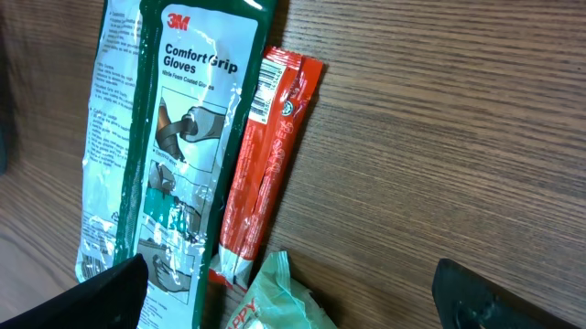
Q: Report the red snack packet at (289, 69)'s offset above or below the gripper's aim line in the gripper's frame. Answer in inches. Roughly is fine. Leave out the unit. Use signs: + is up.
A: 2
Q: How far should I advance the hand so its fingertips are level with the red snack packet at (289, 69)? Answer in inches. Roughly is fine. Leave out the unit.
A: 3
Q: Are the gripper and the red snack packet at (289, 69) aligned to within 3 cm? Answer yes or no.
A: no
